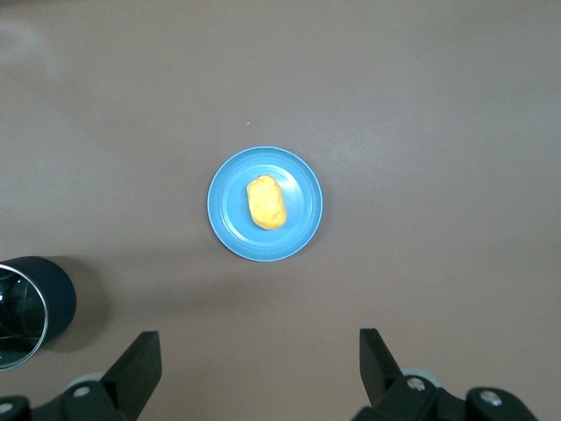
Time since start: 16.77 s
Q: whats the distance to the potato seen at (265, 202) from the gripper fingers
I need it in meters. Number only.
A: 0.399
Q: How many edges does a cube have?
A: 12 edges
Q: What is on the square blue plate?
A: The plate is round; a yellow lump is on it.
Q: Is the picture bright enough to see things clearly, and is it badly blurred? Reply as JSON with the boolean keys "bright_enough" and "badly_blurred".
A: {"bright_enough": true, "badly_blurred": false}
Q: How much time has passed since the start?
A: 16.77 s
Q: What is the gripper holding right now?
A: Nothing, it's empty.
